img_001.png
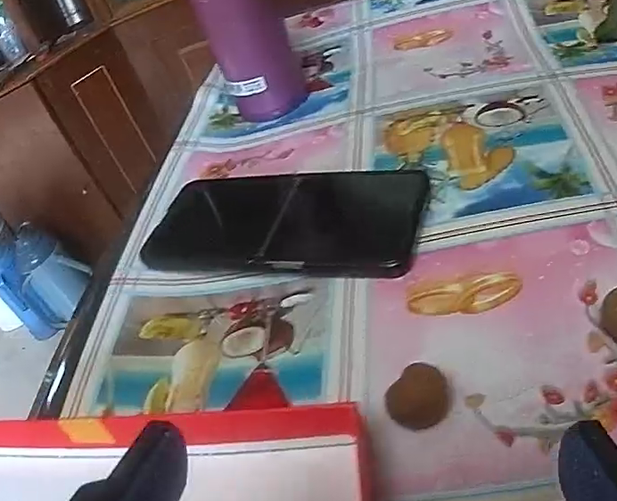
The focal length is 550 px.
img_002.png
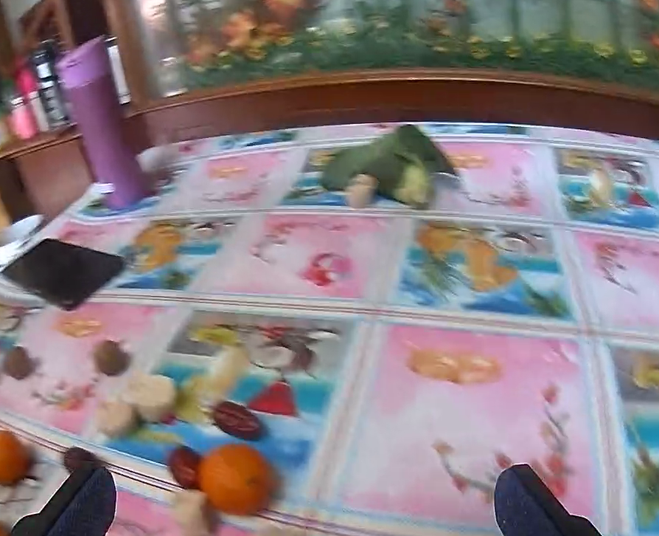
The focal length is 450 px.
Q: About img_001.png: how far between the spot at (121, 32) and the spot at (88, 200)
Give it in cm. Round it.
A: 48 cm
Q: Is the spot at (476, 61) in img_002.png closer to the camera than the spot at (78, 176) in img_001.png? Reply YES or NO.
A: YES
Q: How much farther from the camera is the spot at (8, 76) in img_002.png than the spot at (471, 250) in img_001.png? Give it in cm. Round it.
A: 141 cm
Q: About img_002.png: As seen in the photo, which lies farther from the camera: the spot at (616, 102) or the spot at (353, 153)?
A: the spot at (616, 102)
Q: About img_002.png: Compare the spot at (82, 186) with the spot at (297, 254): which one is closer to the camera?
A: the spot at (297, 254)
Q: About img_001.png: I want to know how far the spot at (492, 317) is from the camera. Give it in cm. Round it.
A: 23 cm
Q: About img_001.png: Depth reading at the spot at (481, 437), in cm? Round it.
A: 19 cm
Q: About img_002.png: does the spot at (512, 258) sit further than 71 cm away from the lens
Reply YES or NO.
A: NO
